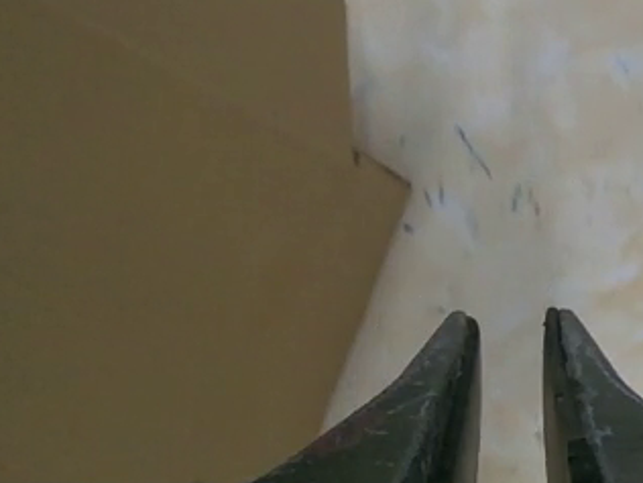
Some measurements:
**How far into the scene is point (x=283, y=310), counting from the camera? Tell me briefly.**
Maybe 294 millimeters.

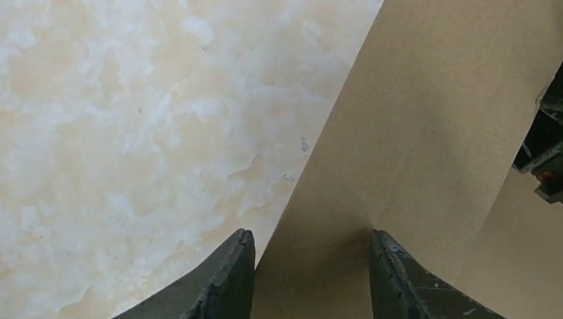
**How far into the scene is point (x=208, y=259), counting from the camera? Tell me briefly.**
Maybe 118 millimeters.

